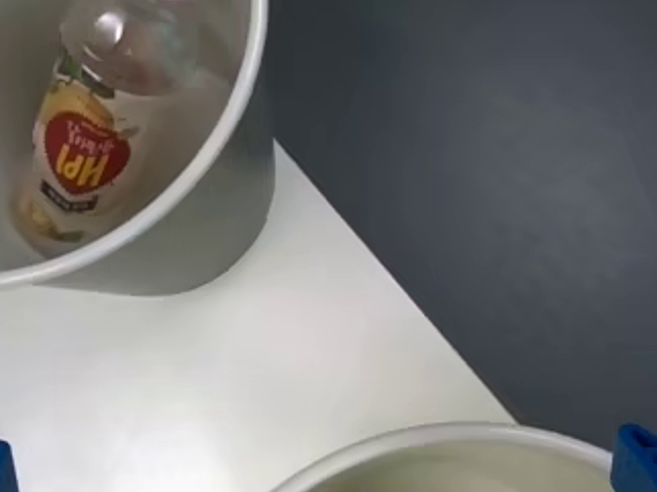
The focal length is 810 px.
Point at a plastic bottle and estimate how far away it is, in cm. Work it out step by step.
Location: (111, 88)
Endpoints: (56, 67), (167, 100)
Size in the image = sqrt((167 - 56)^2 + (100 - 67)^2) = 116 px
Real size: about 5.7 cm
Distance from the camera = focal length * real size / size in the image = 810 * 5.7 / 116 = 39.8 cm
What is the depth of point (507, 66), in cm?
130.8
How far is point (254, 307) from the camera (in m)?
0.51
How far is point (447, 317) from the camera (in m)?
1.23
